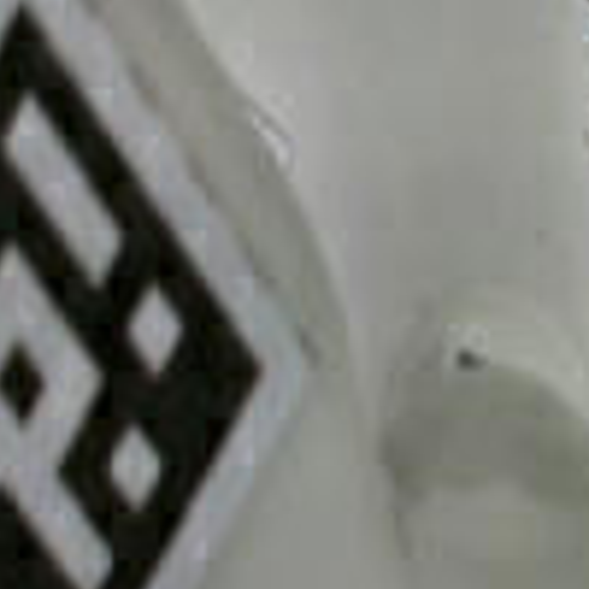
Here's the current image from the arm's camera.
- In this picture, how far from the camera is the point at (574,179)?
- 17.0 centimeters
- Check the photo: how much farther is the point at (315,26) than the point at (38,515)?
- 11.4 centimeters
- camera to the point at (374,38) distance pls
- 17.8 centimeters
